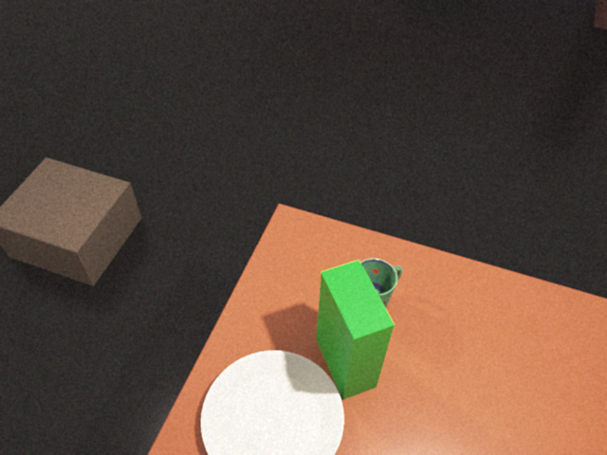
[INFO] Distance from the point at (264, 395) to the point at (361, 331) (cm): 25.6
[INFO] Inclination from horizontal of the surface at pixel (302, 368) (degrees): 28
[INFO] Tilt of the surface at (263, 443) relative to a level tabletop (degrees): 0
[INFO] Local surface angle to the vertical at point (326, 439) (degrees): 62
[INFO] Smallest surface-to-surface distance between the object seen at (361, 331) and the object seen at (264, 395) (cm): 0.7
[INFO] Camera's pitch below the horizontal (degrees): 51
